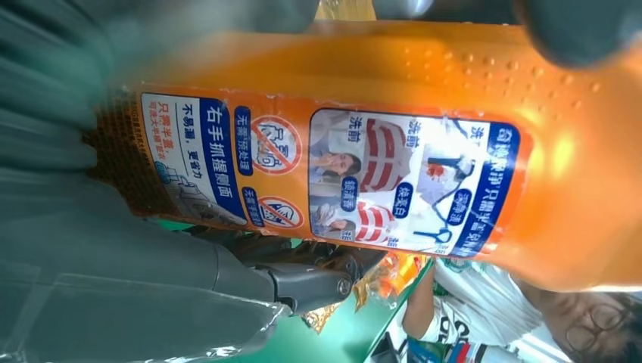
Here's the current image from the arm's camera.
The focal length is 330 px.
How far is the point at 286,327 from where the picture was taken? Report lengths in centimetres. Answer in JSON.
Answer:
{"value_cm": 46.0}
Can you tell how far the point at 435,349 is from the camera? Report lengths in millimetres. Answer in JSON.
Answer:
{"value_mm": 2288}
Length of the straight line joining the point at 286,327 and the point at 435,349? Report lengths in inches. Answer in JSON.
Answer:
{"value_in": 88.1}
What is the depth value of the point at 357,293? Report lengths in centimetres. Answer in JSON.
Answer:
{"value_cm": 59.9}
